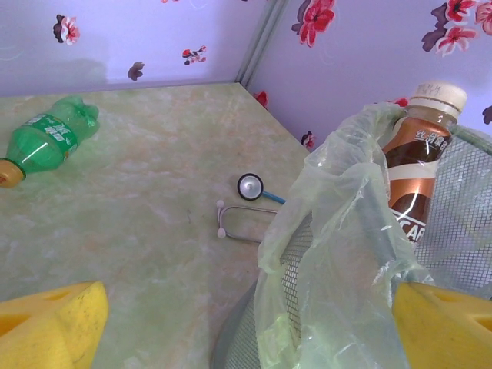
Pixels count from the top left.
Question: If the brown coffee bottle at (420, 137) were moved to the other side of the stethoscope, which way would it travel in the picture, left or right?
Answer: left

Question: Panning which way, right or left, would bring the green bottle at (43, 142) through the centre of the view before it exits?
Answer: left

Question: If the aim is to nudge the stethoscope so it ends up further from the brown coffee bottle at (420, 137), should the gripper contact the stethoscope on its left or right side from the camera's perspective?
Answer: right

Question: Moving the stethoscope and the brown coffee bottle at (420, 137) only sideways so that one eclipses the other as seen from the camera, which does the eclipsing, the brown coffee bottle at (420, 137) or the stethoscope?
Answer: the brown coffee bottle

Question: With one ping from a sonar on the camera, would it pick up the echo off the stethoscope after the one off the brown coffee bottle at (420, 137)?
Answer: yes

